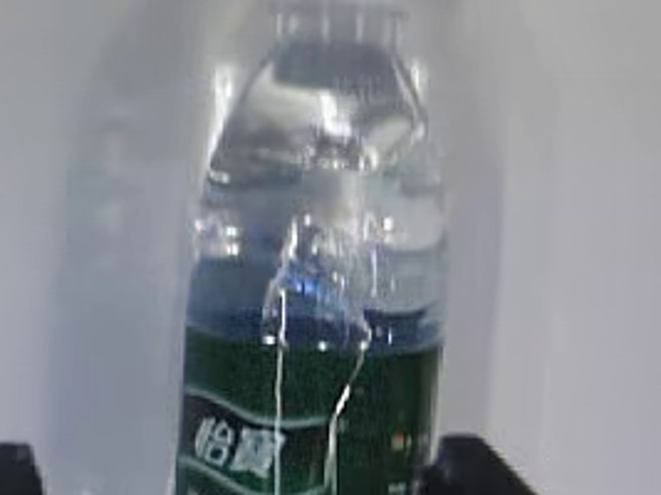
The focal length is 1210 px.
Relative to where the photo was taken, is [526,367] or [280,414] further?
[526,367]

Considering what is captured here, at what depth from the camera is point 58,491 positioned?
32.3cm

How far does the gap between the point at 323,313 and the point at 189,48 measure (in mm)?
89

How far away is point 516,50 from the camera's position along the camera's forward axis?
0.312 m

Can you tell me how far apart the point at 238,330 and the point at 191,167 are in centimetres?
6.5

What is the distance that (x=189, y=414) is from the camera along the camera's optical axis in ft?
0.910

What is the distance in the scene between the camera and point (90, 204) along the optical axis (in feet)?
1.032

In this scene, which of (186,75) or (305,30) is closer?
(305,30)

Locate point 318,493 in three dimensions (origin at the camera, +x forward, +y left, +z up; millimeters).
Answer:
(263, 3, -53)

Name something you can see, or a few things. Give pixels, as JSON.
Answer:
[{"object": "water bottle", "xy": [305, 419]}]

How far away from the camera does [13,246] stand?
0.315 meters

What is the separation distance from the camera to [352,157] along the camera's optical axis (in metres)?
0.264

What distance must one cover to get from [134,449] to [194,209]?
0.217 feet

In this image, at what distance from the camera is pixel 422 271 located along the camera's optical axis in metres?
0.271

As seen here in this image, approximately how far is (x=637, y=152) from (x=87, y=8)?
5.71 inches

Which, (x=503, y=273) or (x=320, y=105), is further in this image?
(x=503, y=273)

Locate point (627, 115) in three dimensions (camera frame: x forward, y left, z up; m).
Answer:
(0.314, -0.075, 0.034)

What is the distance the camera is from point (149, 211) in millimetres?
315
